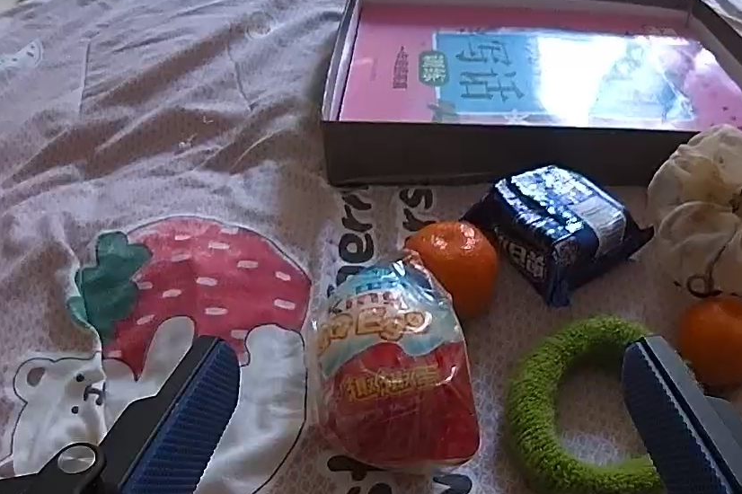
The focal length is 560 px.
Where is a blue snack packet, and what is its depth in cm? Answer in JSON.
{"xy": [561, 231], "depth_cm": 21.9}
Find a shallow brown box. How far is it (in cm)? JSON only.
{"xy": [382, 150], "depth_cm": 27.4}
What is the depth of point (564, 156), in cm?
27.9
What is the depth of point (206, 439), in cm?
9.3
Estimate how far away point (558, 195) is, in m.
0.241
